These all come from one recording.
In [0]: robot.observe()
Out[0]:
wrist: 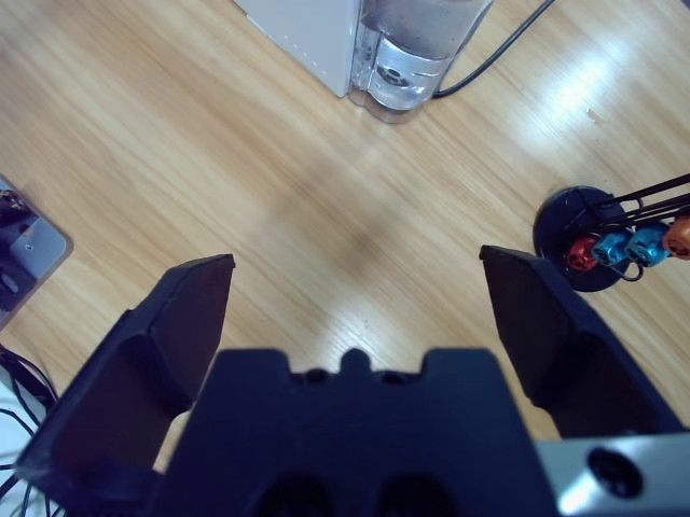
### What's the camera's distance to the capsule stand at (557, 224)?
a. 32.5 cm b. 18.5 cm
a. 32.5 cm

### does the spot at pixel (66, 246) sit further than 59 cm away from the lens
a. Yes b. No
b. No

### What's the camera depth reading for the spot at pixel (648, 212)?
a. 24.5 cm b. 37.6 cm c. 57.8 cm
a. 24.5 cm

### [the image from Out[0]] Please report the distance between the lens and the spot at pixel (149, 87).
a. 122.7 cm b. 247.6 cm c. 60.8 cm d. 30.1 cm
d. 30.1 cm

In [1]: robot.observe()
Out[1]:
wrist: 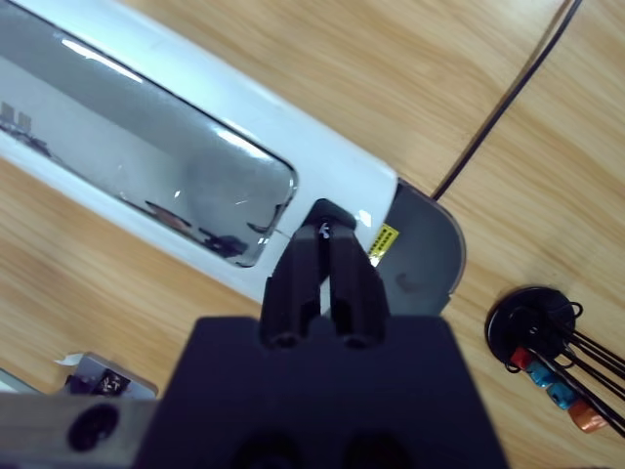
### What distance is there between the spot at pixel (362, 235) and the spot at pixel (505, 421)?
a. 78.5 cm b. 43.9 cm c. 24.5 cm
b. 43.9 cm

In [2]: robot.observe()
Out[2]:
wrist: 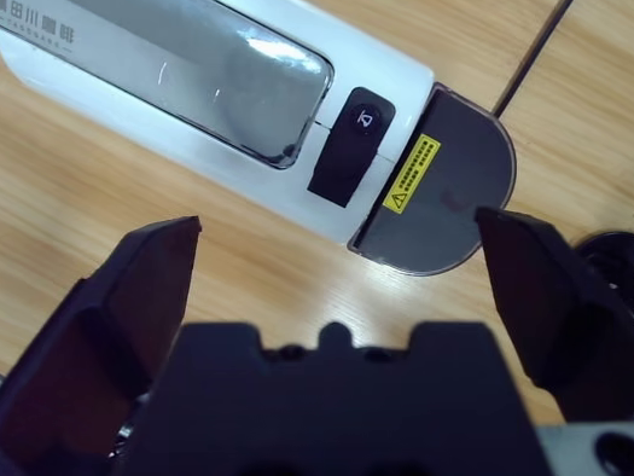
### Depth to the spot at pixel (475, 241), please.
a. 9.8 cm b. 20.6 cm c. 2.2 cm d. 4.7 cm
b. 20.6 cm

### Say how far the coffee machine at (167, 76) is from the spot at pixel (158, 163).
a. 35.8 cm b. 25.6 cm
b. 25.6 cm

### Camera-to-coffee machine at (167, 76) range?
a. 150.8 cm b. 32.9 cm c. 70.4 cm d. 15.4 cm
d. 15.4 cm

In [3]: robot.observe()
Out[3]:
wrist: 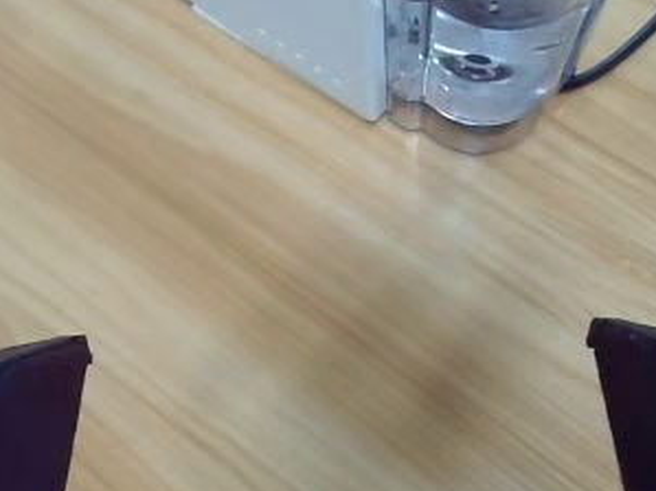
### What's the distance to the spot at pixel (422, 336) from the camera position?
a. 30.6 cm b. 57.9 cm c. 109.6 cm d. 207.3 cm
a. 30.6 cm

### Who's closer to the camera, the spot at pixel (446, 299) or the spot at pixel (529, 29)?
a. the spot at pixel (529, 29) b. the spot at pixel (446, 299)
a. the spot at pixel (529, 29)

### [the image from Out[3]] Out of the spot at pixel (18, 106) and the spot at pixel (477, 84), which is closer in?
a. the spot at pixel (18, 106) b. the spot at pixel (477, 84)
b. the spot at pixel (477, 84)

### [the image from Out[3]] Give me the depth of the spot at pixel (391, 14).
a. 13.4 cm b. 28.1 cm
b. 28.1 cm

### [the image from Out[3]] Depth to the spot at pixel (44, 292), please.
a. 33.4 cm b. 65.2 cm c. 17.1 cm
a. 33.4 cm

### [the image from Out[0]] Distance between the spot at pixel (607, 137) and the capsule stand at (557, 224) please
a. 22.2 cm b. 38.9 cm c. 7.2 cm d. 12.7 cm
d. 12.7 cm

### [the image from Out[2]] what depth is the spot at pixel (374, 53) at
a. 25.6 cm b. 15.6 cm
b. 15.6 cm

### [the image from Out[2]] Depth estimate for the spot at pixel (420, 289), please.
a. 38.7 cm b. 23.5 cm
a. 38.7 cm

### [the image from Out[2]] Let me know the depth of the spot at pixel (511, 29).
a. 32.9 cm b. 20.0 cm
a. 32.9 cm

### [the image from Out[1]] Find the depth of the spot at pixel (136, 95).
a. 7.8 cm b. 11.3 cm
b. 11.3 cm

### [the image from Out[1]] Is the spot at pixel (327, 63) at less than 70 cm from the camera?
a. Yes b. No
a. Yes

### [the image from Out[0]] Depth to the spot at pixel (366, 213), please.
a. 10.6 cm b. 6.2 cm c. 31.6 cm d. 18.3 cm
c. 31.6 cm

